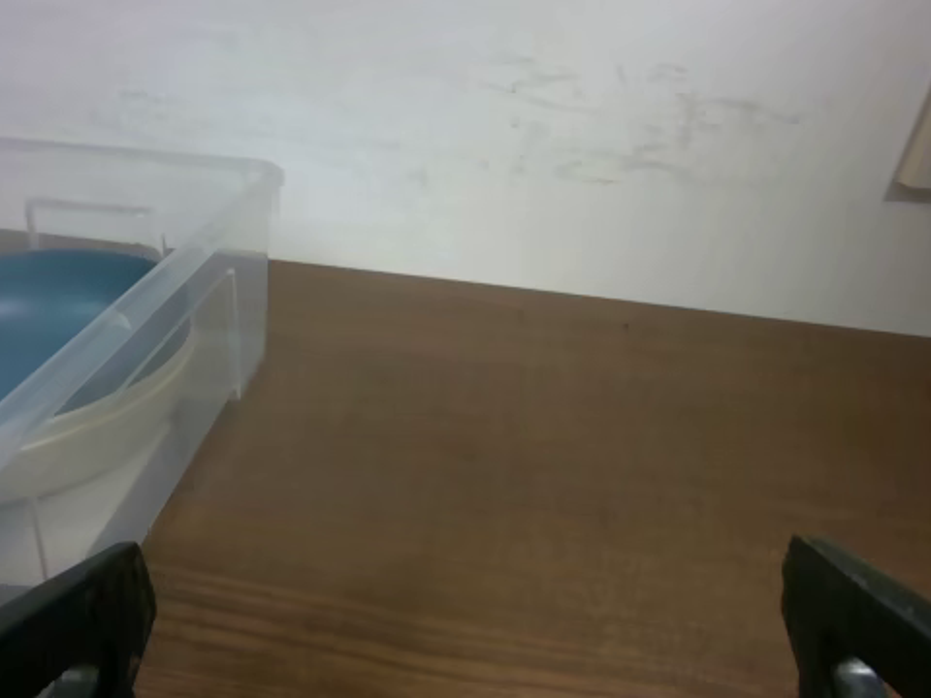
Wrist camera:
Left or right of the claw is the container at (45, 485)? left
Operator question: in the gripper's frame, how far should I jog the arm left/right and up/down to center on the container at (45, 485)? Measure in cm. 16.0 centimeters left and 8.0 centimeters down
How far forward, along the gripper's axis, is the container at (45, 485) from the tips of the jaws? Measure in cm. 12.7 centimeters
